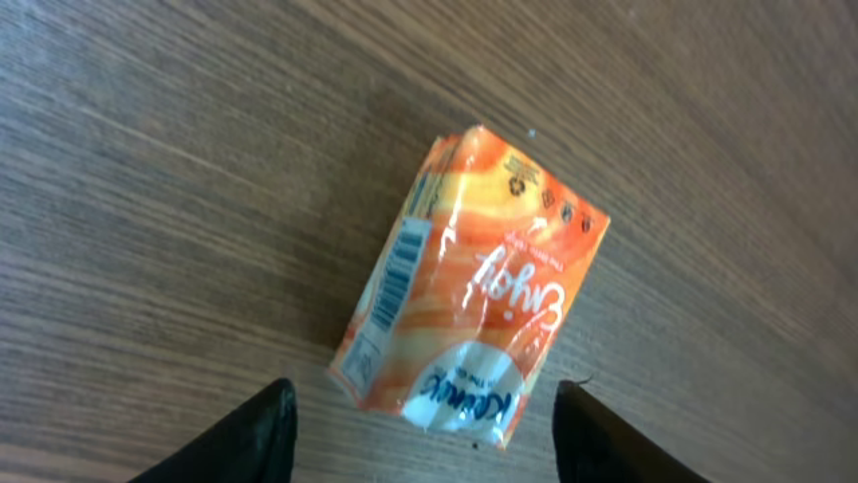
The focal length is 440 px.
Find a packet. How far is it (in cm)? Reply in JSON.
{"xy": [496, 239], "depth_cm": 10.7}
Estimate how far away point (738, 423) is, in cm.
22.1
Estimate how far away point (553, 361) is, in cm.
16.1
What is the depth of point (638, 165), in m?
0.17
